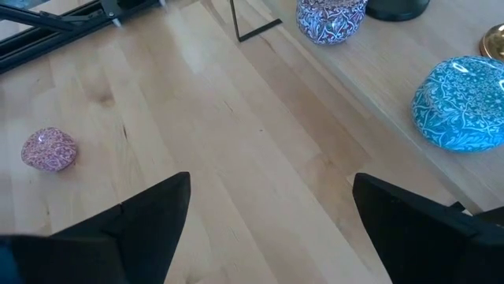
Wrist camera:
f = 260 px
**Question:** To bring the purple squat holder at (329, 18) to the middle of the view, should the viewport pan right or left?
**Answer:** Right

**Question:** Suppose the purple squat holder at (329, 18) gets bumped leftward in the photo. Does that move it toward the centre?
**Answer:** Yes

